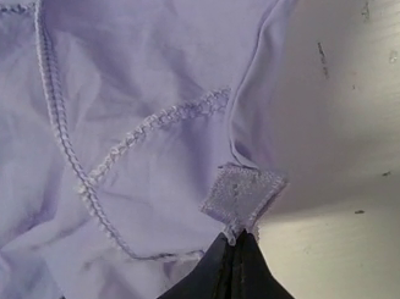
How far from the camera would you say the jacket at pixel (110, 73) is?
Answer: Around 231 millimetres
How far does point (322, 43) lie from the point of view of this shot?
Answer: Around 197 millimetres
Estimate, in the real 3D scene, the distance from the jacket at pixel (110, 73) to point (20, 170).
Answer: Around 83 millimetres
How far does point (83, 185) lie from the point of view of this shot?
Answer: Around 242 millimetres
